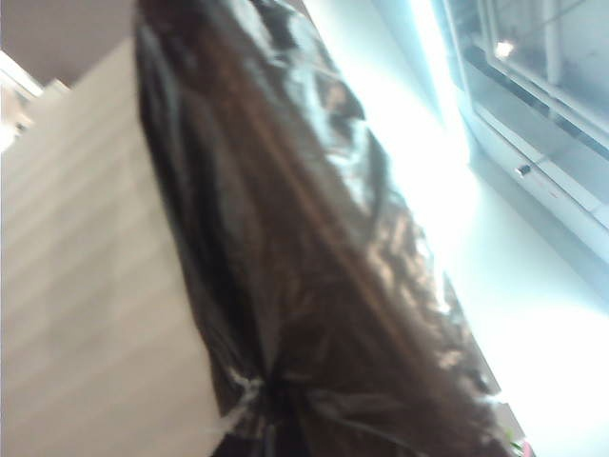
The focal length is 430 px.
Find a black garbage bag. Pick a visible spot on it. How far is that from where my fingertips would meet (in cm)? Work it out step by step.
Where the fingertips would meet: at (270, 403), depth ≈ 9.5 cm
Black garbage bag: at (337, 338), depth ≈ 9.0 cm
Forward = object depth - fingertip depth = 9.0 - 9.5 = -0.5 cm
Right of the fingertips ≈ 1.4 cm
Down from the fingertips ≈ -1.5 cm
Straight-line distance = sqrt(forward^2 + right^2 + down^2) = sqrt((-0.5)^2 + 1.4^2 + (-1.5)^2) = 2.1 cm
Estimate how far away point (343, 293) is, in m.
0.088
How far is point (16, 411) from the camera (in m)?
0.122
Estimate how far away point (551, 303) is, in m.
4.638
